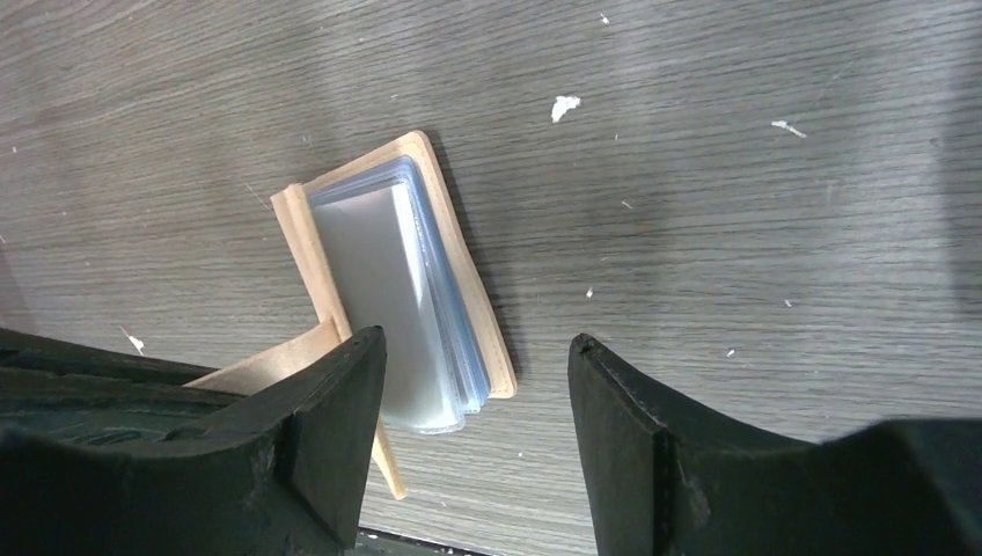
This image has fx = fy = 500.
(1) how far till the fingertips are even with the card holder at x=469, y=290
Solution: Approximately 2.9 cm.
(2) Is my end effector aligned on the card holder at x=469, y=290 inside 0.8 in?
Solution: Yes
